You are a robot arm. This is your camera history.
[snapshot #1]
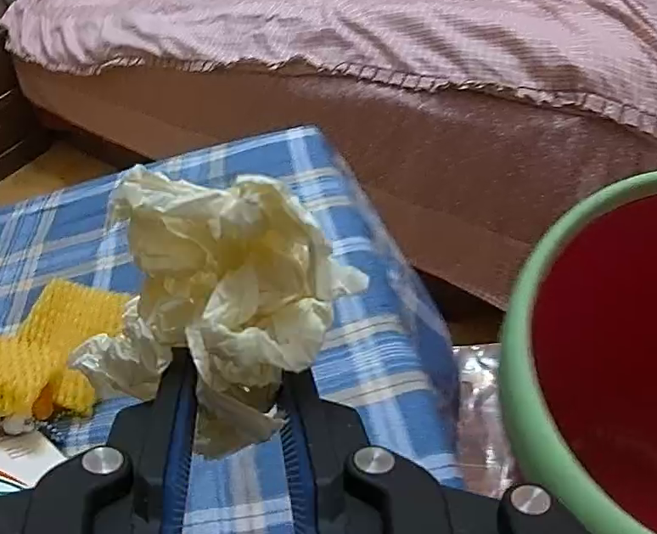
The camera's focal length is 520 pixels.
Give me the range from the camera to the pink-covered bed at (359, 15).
Around 783 mm.
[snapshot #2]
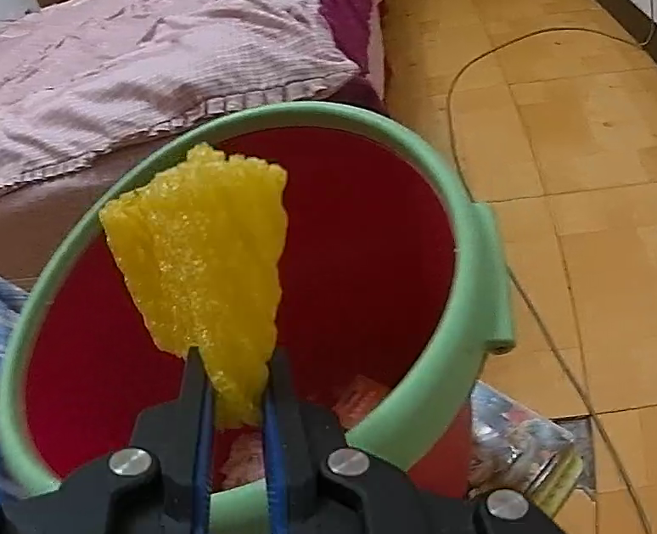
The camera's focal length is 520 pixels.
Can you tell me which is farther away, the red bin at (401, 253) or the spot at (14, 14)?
The spot at (14, 14).
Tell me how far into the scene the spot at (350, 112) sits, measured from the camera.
Around 268 mm.
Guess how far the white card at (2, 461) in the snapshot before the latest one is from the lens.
Around 192 mm.
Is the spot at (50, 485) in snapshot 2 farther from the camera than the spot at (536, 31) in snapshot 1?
Nope.
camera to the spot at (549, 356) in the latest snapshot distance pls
Around 785 mm.
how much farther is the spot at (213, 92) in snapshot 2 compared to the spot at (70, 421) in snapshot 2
Around 366 mm.
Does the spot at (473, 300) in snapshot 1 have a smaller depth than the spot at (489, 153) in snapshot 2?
Yep.
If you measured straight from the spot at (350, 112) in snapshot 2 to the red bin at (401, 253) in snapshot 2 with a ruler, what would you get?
Around 88 mm.
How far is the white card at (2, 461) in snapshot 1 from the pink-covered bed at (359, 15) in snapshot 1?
Around 801 mm.
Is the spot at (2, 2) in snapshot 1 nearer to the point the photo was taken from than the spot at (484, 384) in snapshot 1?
Nope.
